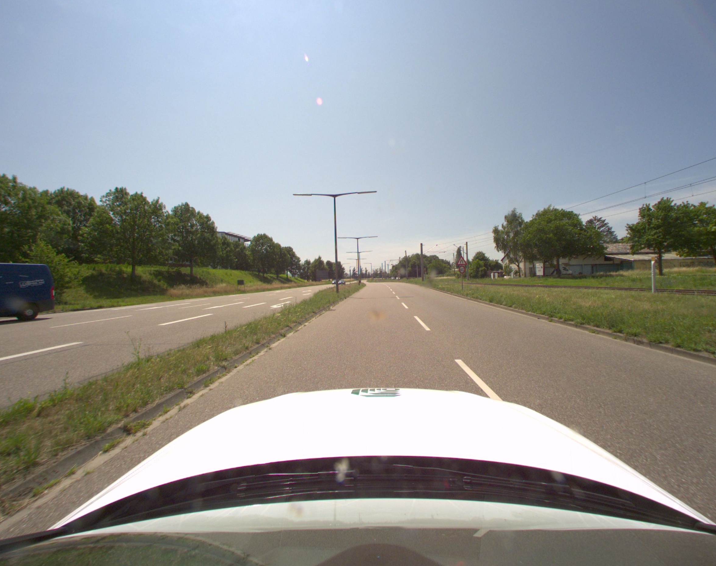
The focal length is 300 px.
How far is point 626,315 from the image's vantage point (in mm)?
7025

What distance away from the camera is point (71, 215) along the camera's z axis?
36.4m

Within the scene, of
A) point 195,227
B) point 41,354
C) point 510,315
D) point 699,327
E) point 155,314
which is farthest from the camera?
point 195,227

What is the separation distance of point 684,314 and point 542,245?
45.1 metres

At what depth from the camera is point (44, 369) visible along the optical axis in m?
5.44

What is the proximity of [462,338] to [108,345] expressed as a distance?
8436 millimetres

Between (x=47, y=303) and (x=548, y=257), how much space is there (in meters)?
61.2

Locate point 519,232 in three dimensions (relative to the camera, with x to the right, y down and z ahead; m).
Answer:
(28.51, -8.86, 50.61)

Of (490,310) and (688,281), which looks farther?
(688,281)

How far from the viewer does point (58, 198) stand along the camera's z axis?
1415 inches

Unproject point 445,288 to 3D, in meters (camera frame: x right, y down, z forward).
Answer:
(7.38, 0.49, 24.46)

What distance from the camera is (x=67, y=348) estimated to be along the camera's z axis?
719cm

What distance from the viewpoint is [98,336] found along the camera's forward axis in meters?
8.68

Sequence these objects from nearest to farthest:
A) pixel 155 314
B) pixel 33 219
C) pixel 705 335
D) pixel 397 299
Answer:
pixel 705 335, pixel 155 314, pixel 397 299, pixel 33 219

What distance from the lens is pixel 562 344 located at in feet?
20.1

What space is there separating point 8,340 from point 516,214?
190ft

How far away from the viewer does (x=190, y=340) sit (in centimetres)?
689

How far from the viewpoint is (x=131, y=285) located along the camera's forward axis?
32.8 meters

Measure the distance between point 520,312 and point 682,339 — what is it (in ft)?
19.1

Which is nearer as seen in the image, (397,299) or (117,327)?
(117,327)

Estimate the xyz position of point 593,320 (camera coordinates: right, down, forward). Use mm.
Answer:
(6155, 969, 7439)

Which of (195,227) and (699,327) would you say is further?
(195,227)

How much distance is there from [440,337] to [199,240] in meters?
41.8
